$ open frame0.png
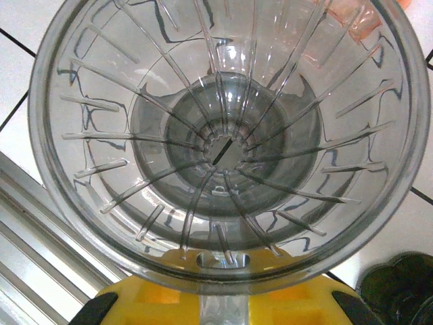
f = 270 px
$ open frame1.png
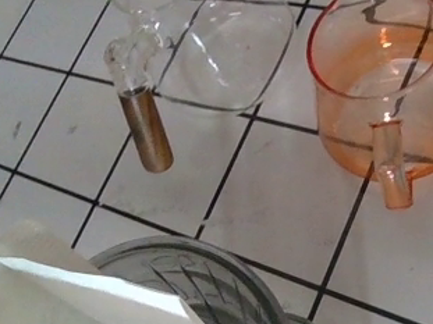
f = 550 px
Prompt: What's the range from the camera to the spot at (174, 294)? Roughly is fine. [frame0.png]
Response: 3 inches

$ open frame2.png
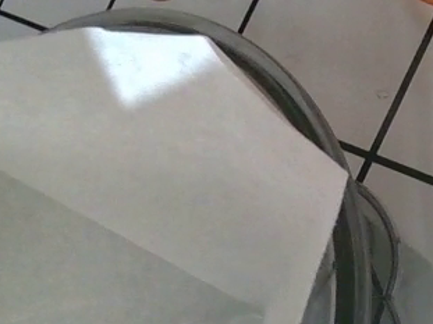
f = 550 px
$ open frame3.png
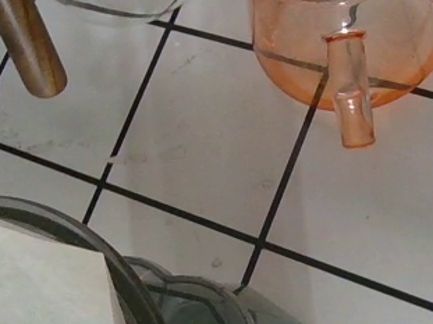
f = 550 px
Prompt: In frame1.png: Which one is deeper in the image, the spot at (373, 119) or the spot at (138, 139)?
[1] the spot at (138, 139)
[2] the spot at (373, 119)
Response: 1

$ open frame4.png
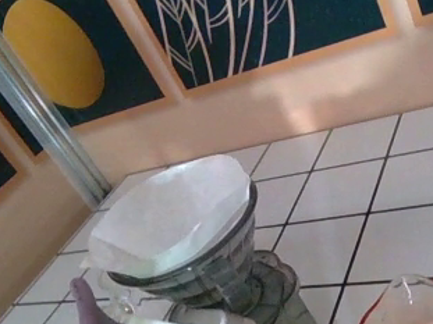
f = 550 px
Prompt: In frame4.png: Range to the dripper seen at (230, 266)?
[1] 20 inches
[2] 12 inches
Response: 2

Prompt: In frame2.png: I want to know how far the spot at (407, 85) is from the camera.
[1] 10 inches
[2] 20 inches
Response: 1

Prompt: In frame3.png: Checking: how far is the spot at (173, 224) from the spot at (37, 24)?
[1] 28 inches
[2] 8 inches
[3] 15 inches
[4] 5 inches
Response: 4

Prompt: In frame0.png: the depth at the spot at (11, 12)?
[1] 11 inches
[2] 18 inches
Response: 1

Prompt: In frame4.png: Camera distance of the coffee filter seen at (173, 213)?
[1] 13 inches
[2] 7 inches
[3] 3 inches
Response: 1

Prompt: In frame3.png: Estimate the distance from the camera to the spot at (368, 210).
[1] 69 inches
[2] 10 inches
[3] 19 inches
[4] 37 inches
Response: 2

